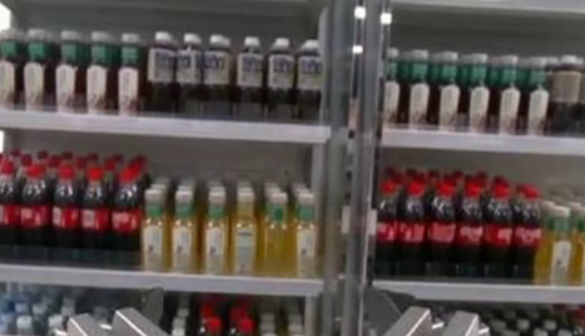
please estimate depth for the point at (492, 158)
1.563 metres
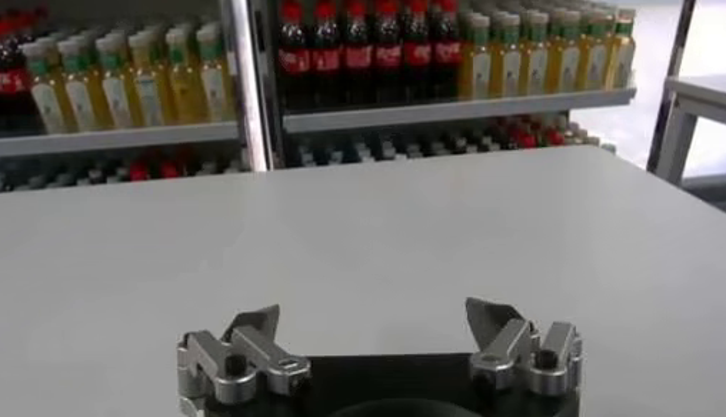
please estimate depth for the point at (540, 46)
1.118 metres
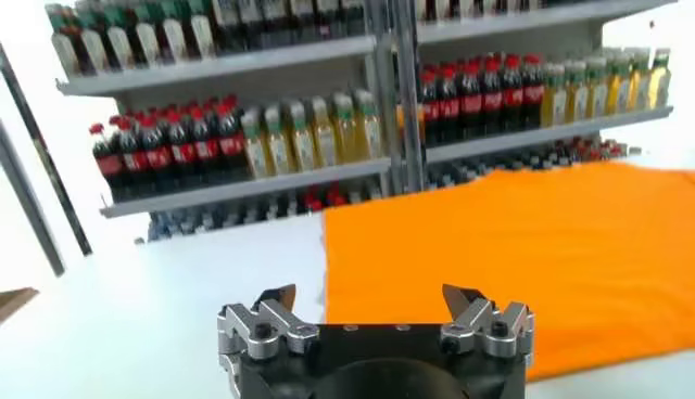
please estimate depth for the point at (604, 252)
0.394 metres
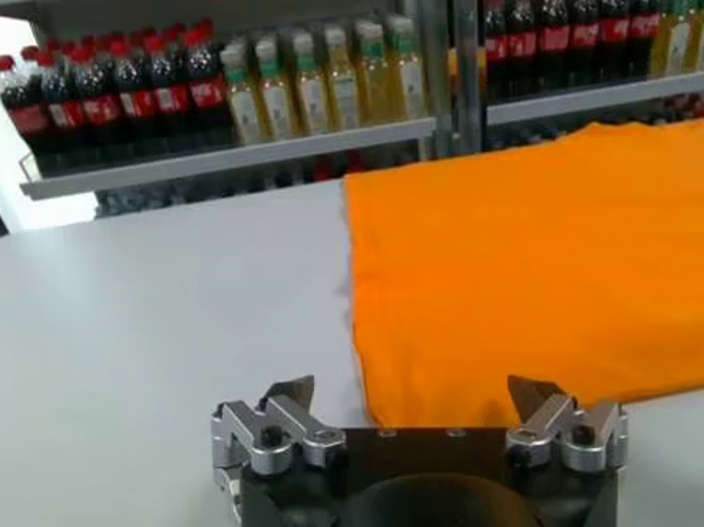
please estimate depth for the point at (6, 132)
1.556 metres
